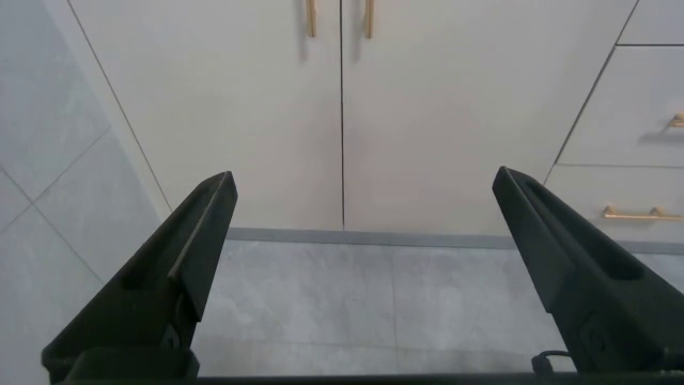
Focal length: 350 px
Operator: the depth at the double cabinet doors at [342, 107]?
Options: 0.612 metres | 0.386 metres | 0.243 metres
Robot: 0.612 metres
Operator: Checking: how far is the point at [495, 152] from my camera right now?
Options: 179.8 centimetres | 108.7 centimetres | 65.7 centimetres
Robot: 65.7 centimetres
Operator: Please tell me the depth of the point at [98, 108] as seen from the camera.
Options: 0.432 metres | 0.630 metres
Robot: 0.630 metres
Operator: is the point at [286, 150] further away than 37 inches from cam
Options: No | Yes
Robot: No
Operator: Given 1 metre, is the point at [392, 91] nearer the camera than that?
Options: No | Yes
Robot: Yes
